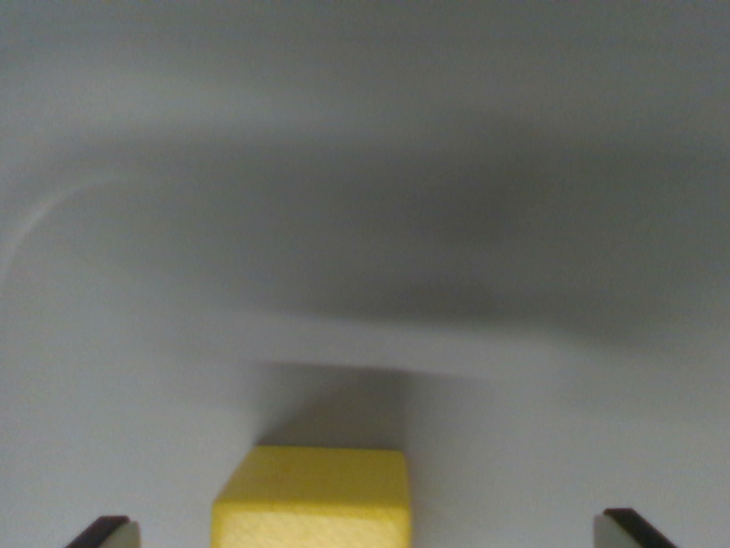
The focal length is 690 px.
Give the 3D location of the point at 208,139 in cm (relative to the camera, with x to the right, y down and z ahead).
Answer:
(-4.5, -4.0, 19.6)

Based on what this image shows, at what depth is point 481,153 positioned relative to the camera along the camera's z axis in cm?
19.4

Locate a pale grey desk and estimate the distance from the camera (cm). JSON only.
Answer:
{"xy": [548, 445], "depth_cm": 19.7}

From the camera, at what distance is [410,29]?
18.8cm

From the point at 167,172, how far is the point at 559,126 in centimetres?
11.0

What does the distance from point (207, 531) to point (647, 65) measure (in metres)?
0.177

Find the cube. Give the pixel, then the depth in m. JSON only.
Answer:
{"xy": [310, 498], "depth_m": 0.156}

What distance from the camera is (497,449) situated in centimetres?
19.7

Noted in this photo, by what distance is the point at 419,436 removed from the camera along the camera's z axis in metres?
0.198

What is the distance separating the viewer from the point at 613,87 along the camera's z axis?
190 mm

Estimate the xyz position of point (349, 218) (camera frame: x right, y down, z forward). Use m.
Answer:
(-0.006, -0.018, 0.196)

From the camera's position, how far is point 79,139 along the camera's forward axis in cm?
19.6

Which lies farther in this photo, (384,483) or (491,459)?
(491,459)

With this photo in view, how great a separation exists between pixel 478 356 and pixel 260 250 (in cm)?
6.9

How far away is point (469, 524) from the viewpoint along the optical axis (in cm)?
19.8

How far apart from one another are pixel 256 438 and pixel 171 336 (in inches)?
1.49

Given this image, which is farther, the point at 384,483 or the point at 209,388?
the point at 209,388

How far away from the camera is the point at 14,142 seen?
7.70 inches
